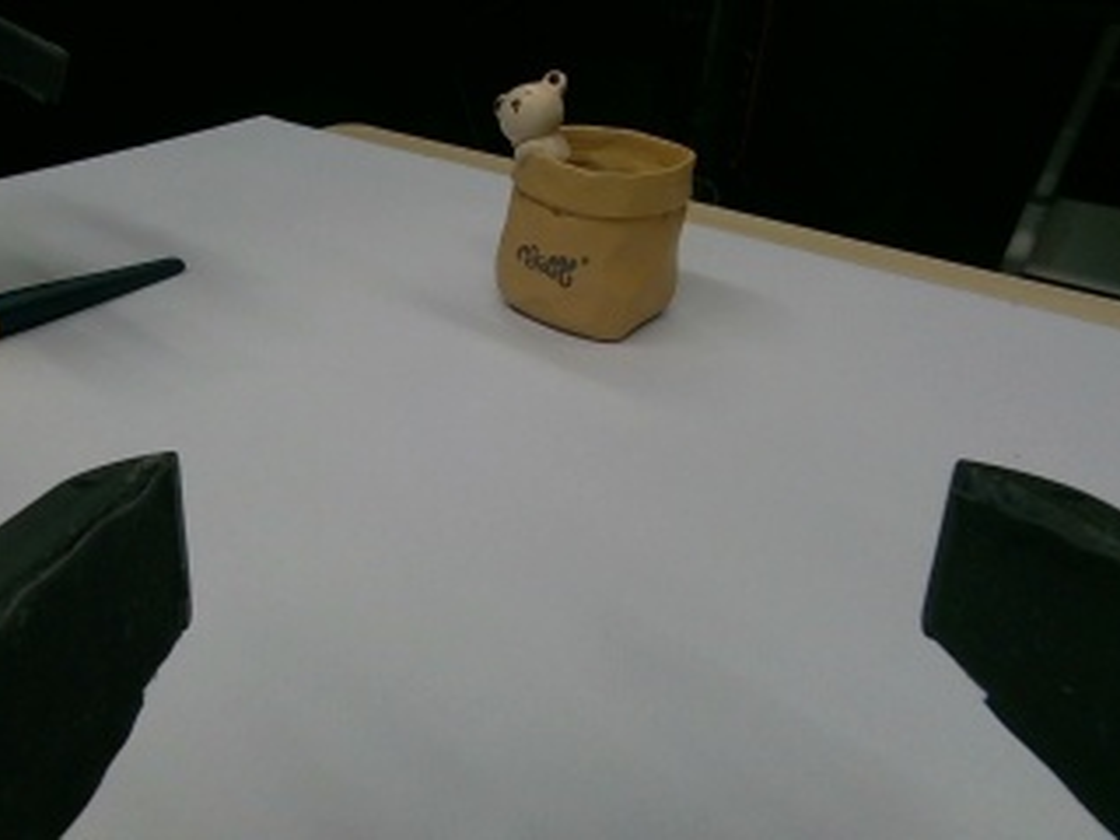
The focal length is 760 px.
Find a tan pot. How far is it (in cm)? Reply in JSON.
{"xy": [596, 218], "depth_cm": 31.5}
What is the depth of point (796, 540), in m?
0.239
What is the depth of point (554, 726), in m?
0.187
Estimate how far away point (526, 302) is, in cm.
35.8
